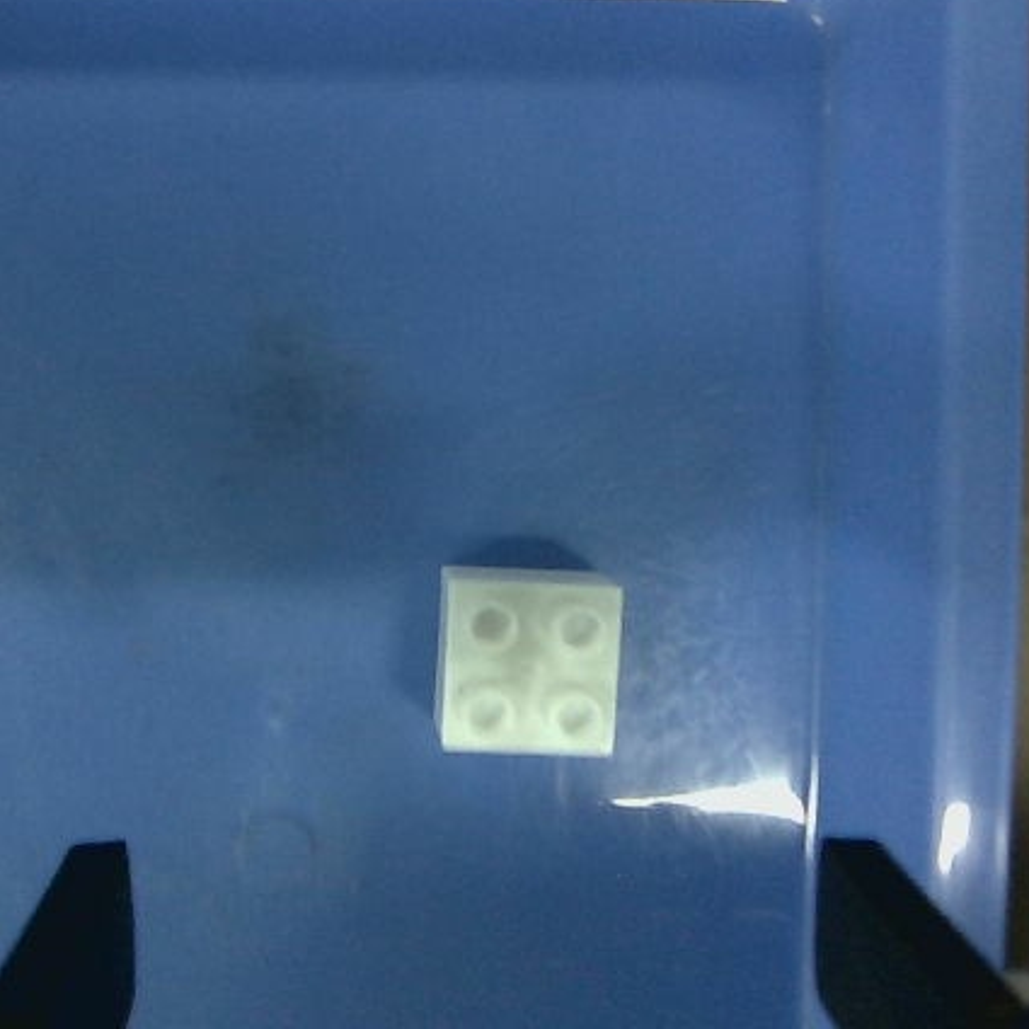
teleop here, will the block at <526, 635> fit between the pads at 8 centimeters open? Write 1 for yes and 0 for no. 1
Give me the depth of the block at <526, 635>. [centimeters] 23.4
